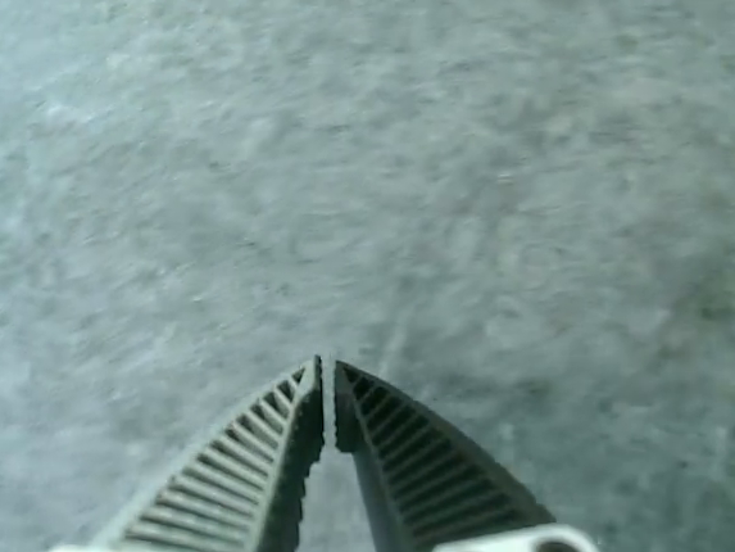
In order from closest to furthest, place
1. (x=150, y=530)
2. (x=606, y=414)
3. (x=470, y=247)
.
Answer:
(x=150, y=530) → (x=606, y=414) → (x=470, y=247)

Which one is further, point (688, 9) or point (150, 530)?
point (688, 9)

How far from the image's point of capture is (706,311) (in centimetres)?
15.0

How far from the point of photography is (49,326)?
178mm

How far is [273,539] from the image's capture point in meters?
0.09

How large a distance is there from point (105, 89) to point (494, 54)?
5.39 inches

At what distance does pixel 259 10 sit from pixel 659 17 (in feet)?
0.45

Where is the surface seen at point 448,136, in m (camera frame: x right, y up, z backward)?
(0.025, 0.043, -0.180)

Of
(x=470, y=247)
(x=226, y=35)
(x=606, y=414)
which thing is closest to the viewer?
(x=606, y=414)

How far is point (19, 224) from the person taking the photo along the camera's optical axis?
194 millimetres

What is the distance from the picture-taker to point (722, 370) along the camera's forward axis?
0.14m

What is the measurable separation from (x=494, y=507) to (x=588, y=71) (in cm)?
14.6

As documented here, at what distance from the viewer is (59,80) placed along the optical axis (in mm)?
215

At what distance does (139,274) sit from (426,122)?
0.10 metres

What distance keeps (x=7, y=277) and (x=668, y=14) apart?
0.23 metres

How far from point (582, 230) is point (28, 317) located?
0.17 meters

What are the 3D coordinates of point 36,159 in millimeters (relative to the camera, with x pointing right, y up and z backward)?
(-115, 40, -203)

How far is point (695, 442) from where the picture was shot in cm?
14.0

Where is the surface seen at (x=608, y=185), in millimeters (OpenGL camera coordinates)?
(69, 26, -167)

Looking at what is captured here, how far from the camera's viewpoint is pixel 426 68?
0.627 feet

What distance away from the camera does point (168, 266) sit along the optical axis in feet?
0.59

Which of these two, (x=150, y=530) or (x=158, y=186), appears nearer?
(x=150, y=530)

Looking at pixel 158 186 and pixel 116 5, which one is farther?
pixel 116 5
